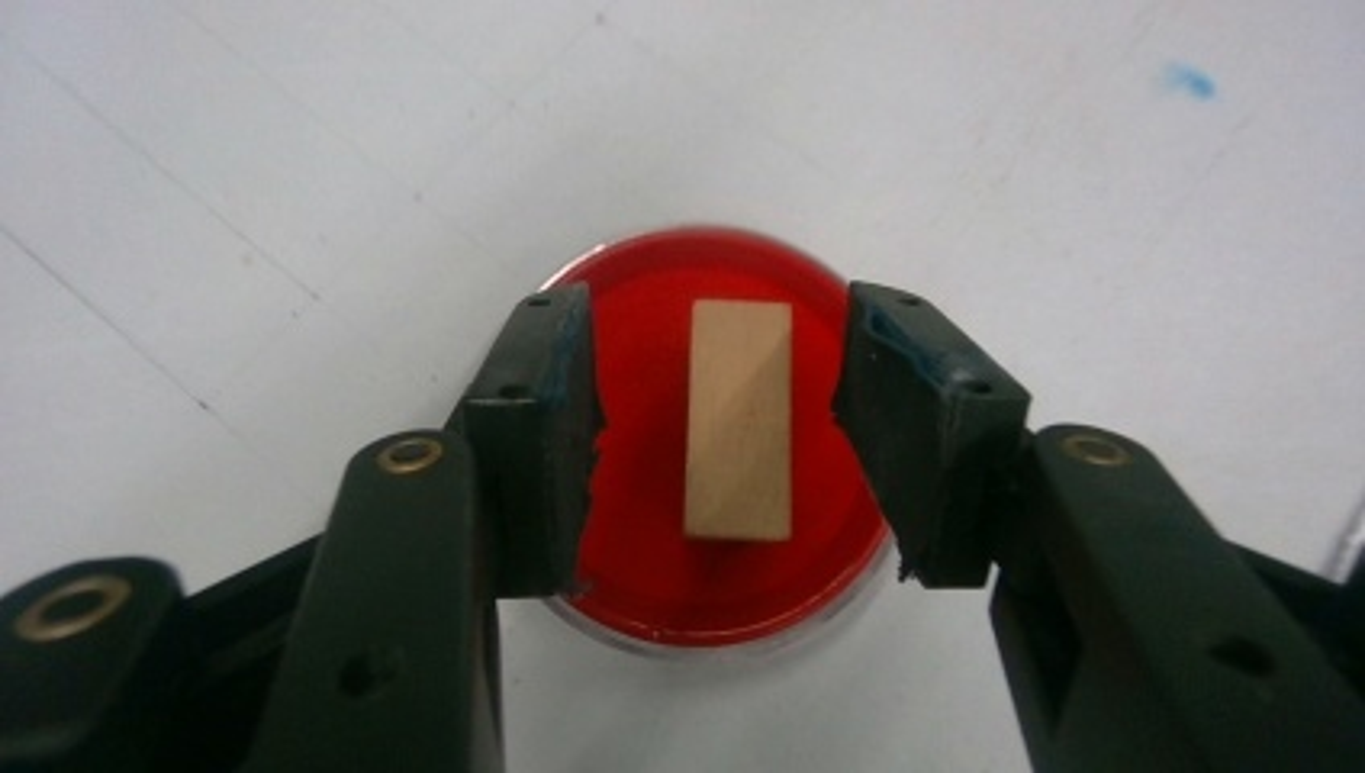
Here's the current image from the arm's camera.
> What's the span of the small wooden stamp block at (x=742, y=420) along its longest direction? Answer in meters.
approx. 0.036 m
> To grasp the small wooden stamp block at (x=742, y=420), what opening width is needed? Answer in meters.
approx. 0.015 m
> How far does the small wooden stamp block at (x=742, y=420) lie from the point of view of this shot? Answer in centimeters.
approx. 10.3 cm
